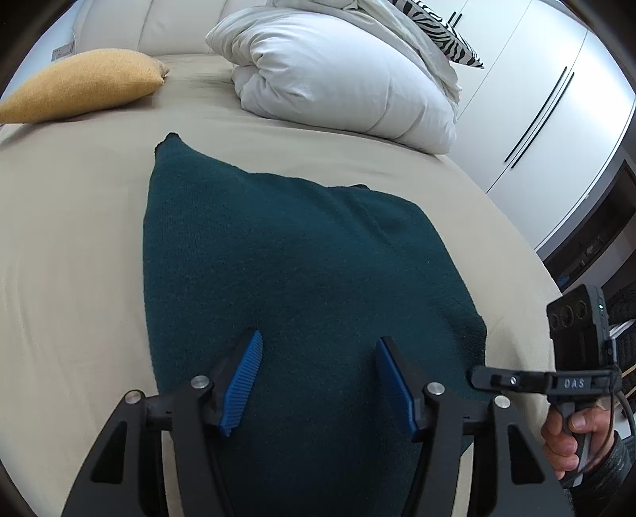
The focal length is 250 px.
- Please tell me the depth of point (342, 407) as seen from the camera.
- The depth at point (342, 407) is 11 cm.
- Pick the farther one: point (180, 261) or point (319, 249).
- Of point (180, 261) and point (319, 249), the more distant from the viewpoint is point (319, 249).
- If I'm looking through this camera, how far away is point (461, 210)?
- The distance from the camera to point (461, 210) comes out to 45 cm.
